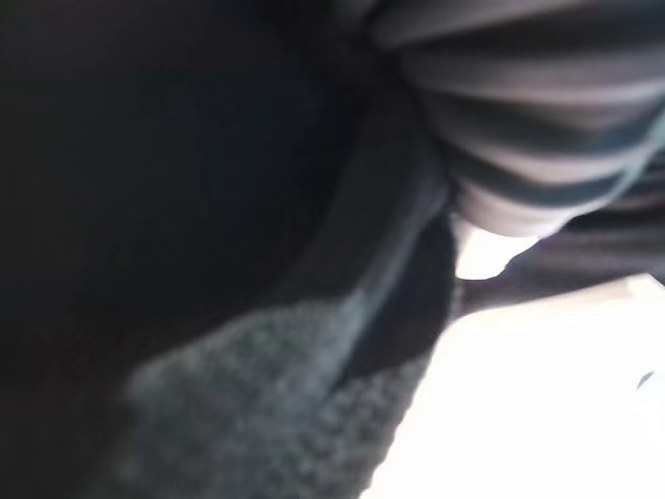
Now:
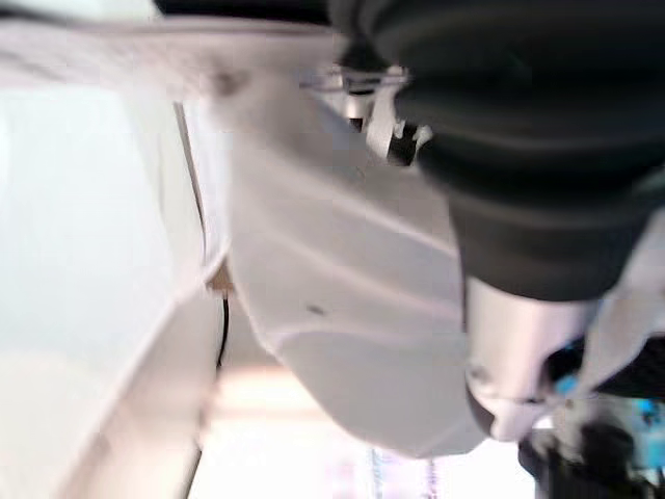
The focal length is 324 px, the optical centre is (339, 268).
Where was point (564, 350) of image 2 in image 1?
out of view
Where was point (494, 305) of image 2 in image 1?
out of view
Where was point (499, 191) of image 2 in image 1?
moved
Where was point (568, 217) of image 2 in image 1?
moved
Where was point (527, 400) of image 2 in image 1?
out of view
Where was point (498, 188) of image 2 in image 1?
moved
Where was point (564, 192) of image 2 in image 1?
moved
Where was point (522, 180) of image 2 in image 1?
moved
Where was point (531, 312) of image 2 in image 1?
out of view
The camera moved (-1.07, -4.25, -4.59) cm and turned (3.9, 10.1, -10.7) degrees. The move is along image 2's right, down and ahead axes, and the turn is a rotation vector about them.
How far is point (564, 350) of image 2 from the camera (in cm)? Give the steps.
Same point in image 1: out of view, so can't triangulate
Estimated depth ≈ 10.6 cm
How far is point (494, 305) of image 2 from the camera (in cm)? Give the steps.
Same point in image 1: out of view, so can't triangulate
Estimated depth ≈ 9.8 cm
